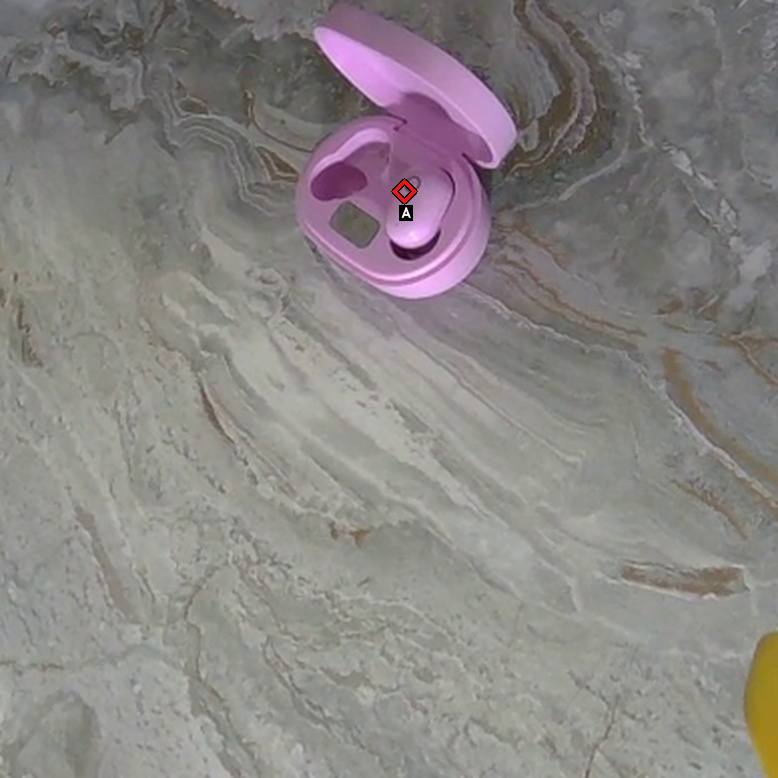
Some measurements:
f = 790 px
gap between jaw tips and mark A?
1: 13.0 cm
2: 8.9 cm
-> 1
